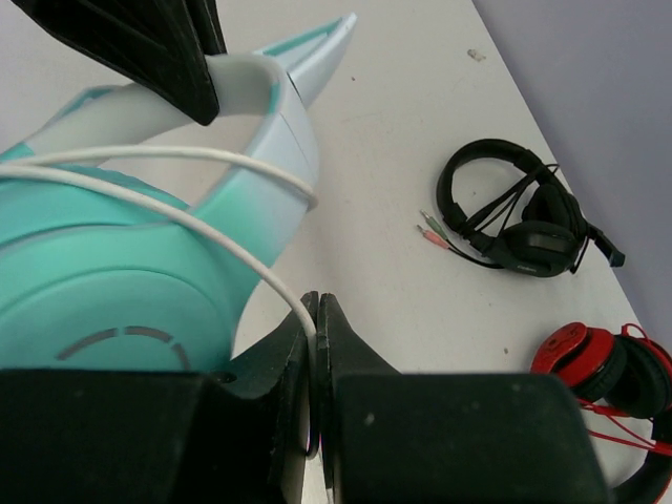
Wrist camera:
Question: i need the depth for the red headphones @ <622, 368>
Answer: 401 mm

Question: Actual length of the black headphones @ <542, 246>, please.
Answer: 202 mm

